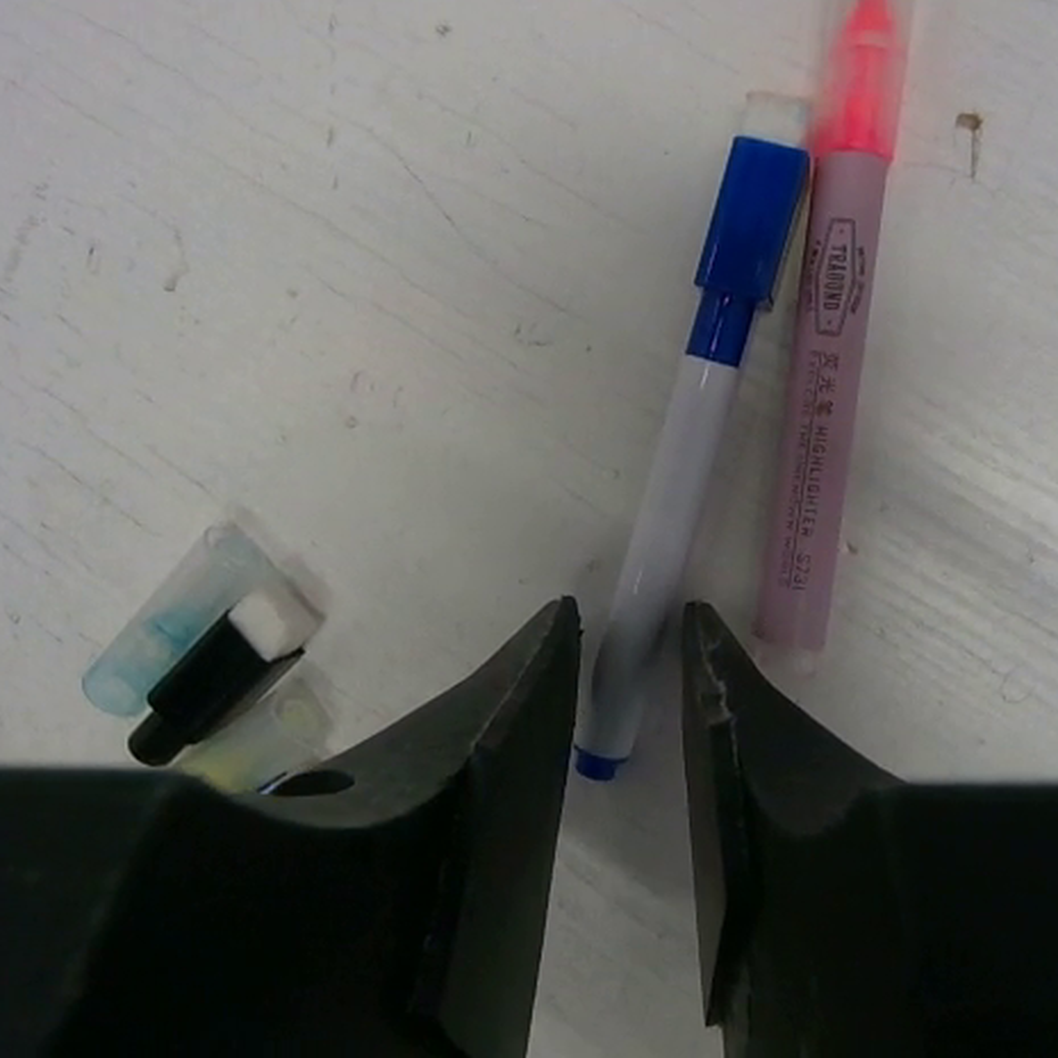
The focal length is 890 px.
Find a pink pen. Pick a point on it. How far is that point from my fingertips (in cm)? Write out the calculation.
Where the fingertips would meet: pixel (627, 624), depth ≈ 14.9 cm
Pink pen: pixel (854, 142), depth ≈ 13.1 cm
Forward = object depth - fingertip depth = 13.1 - 14.9 = -1.8 cm
Right of the fingertips ≈ 3.4 cm
Down from the fingertips ≈ -7.3 cm
Total distance = sqrt(forward^2 + right^2 + down^2) = sqrt((-1.8)^2 + 3.4^2 + (-7.3)^2) = 8.3 cm
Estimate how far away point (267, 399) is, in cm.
16.0
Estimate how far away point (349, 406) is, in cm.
15.8
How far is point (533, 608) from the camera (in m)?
0.155
